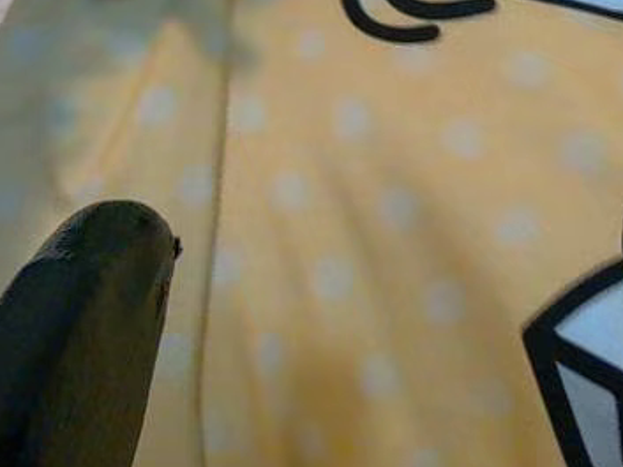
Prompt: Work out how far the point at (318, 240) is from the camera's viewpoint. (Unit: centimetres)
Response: Approx. 20.3 cm.

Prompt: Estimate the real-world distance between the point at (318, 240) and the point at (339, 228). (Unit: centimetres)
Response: Approx. 0.7 cm.

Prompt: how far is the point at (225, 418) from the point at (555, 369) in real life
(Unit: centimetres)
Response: Approx. 8.7 cm.

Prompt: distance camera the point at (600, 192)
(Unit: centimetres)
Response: Approx. 19.2 cm.

